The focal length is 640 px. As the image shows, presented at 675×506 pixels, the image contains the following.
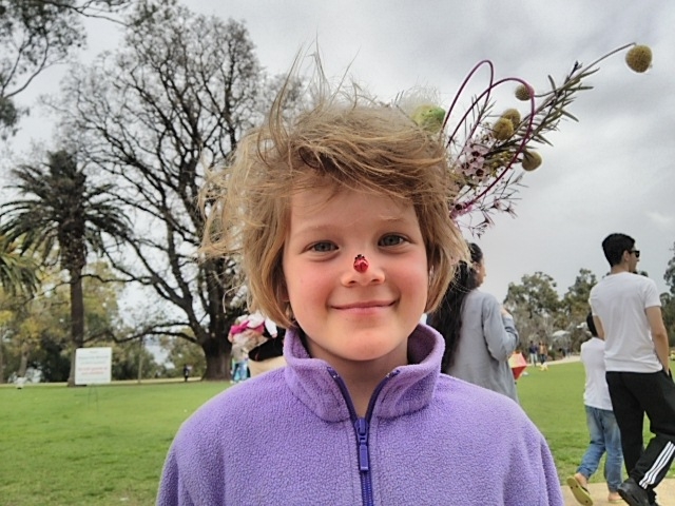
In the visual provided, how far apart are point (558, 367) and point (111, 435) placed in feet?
65.9

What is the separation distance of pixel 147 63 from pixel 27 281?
32.5ft

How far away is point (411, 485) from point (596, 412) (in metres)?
4.26

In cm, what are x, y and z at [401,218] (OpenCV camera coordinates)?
(11, -6, 110)

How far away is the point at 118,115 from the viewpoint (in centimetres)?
2094

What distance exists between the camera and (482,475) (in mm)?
1042

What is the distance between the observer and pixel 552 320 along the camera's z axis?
1628 inches

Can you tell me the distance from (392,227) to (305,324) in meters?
0.22

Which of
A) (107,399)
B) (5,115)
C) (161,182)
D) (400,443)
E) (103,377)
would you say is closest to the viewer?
(400,443)

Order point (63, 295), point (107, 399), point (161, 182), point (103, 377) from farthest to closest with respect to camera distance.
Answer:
1. point (63, 295)
2. point (161, 182)
3. point (107, 399)
4. point (103, 377)

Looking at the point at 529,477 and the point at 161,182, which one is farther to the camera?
the point at 161,182

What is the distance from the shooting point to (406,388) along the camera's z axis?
1093mm

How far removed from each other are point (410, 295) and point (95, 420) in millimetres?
10480

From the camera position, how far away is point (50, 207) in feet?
67.6

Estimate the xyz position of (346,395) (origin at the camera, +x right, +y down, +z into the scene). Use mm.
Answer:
(15, 241, 1079)

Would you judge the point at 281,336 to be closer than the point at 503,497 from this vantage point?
No

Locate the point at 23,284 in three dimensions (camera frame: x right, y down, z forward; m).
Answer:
(-12.10, 1.20, 24.67)

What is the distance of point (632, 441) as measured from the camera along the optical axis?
13.4 feet

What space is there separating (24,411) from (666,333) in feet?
36.9

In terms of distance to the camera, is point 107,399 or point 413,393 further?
point 107,399

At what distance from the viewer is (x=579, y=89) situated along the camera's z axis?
58.2 inches

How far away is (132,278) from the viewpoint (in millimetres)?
22719

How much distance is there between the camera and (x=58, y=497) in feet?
17.1
